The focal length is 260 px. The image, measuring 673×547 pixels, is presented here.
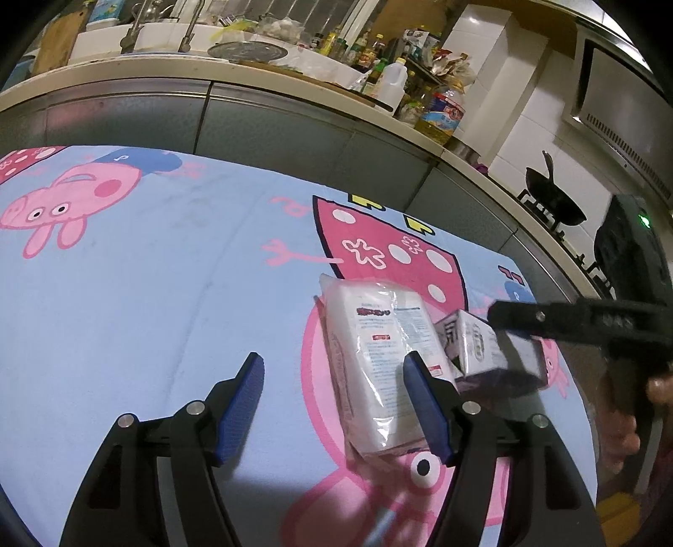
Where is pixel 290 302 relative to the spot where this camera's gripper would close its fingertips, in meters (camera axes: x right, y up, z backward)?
(-0.028, 0.026, -0.038)

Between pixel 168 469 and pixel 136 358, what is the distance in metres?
0.058

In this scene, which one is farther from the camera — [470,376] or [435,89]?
[435,89]

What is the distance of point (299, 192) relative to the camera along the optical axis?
282 millimetres

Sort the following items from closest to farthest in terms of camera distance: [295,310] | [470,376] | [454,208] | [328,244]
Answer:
1. [470,376]
2. [295,310]
3. [328,244]
4. [454,208]

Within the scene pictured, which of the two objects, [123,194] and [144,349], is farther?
[123,194]

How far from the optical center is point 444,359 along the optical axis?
136mm

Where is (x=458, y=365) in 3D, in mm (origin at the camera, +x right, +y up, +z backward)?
(74, -45, -135)

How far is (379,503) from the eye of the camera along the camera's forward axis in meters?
0.099

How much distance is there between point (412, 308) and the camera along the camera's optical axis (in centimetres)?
15.3

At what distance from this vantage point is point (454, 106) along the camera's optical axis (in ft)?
2.599

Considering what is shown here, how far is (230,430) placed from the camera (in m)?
0.072

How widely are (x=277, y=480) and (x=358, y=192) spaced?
2.605 feet

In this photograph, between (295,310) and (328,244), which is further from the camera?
(328,244)

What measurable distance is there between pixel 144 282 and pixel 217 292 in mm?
50

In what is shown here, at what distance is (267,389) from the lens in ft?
0.405

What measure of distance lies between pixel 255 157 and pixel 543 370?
64.5cm

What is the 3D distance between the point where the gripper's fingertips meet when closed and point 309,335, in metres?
0.030

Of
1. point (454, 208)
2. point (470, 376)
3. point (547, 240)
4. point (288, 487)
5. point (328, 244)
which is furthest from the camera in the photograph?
point (454, 208)

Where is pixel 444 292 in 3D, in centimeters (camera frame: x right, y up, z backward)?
(11.8, -0.3, -25.6)

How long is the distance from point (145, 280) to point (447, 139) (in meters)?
1.224

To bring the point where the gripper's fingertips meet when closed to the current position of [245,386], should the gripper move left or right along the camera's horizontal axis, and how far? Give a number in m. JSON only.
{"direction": "left", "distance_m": 0.035}

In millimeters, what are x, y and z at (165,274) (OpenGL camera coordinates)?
(-108, 9, -140)

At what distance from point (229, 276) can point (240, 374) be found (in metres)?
0.083

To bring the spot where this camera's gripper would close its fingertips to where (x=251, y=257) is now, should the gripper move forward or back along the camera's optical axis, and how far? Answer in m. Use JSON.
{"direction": "forward", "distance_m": 0.051}

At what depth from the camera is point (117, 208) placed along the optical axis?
155 millimetres

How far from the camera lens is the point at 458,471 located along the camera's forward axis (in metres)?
0.050
